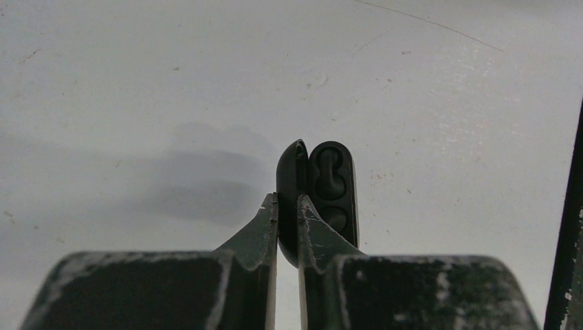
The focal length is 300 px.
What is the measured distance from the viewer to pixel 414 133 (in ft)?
0.761

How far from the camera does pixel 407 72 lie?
230 mm

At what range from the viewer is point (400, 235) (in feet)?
0.756

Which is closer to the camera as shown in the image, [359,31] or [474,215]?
[359,31]

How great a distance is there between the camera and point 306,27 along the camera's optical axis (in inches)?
8.34

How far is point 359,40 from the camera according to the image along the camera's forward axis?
0.221 metres

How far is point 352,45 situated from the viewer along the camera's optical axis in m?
0.219

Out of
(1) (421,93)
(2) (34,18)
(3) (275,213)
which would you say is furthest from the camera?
(1) (421,93)

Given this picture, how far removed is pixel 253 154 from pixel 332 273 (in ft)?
0.555

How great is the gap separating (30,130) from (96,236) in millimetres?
75

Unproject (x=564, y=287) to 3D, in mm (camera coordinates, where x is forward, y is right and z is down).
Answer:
(268, 247, 112)

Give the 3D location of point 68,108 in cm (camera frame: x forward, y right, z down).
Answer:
(18.0, -13.9, -3.5)

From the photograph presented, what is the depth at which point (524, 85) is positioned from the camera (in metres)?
0.255

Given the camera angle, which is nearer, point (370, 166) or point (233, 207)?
point (233, 207)

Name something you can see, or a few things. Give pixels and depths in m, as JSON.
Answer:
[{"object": "open black charging case", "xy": [322, 180], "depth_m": 0.151}]

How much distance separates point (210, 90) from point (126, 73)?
0.053 m

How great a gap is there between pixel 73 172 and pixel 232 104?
0.107 m

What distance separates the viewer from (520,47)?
25.3 centimetres
